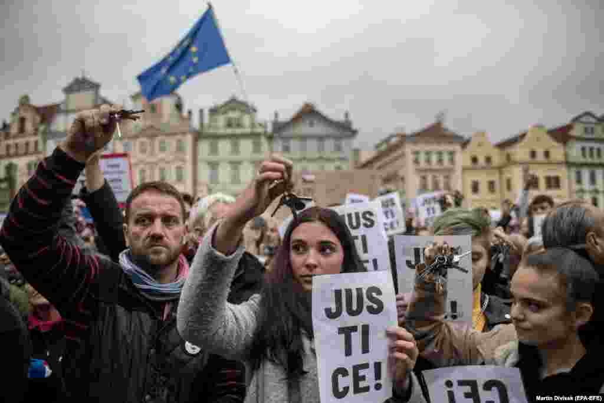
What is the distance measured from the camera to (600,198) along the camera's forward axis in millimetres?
61344

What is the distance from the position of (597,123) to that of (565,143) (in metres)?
4.75

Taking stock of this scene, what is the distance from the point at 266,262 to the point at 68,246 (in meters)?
4.68

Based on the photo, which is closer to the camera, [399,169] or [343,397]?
[343,397]

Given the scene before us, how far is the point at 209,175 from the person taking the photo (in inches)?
2269

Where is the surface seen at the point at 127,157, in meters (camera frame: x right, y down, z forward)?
(-2.51, -0.64, 7.56)

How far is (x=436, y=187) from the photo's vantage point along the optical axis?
59.3 meters

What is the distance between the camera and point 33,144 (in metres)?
58.1

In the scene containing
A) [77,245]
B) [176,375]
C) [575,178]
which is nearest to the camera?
[176,375]

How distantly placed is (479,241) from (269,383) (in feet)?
6.33

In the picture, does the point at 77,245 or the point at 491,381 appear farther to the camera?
the point at 77,245

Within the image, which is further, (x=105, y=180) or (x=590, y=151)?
(x=590, y=151)

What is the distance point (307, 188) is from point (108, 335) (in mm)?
11221

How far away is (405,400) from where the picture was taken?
2.20 meters

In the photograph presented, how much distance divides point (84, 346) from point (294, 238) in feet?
3.76

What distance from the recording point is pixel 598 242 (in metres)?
2.78

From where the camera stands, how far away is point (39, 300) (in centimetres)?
455

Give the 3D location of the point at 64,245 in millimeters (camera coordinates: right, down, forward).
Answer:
(-1145, 213, 2537)

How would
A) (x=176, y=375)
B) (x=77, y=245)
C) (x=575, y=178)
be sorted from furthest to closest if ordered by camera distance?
(x=575, y=178), (x=77, y=245), (x=176, y=375)

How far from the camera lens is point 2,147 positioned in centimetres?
5762

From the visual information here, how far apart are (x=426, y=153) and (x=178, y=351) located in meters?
59.6

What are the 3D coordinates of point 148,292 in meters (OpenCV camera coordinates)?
(-0.81, 0.48, 2.76)

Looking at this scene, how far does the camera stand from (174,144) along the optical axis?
188 ft
